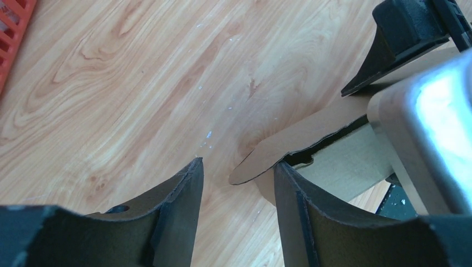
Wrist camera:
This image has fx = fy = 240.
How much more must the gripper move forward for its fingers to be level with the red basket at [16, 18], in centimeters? In the pointing direction, the distance still to close between the jaws and the red basket at [16, 18] is 14.9 centimeters.
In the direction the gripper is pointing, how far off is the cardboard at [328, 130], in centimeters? The approach-axis offset between the TCP and the cardboard at [328, 130] is 2.8 centimeters.
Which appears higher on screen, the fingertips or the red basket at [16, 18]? The red basket at [16, 18] is higher in the photo.
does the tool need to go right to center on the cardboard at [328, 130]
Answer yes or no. Yes
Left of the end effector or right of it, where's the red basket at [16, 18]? To bring the tool in line with the red basket at [16, 18], nudge it left.
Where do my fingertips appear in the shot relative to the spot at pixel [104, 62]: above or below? In the shot, the fingertips are below the spot at pixel [104, 62].
